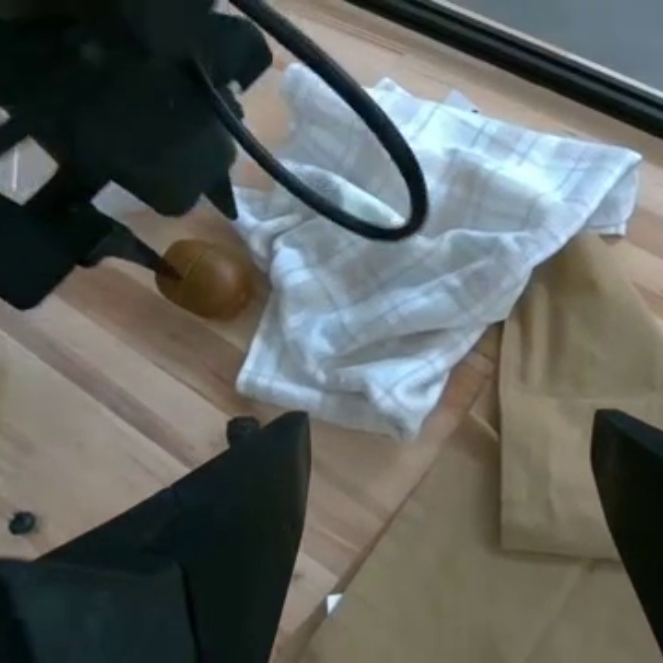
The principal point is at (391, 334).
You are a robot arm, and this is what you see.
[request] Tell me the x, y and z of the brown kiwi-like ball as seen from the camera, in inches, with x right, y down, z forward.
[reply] (-5.2, -1.1, 16.3)
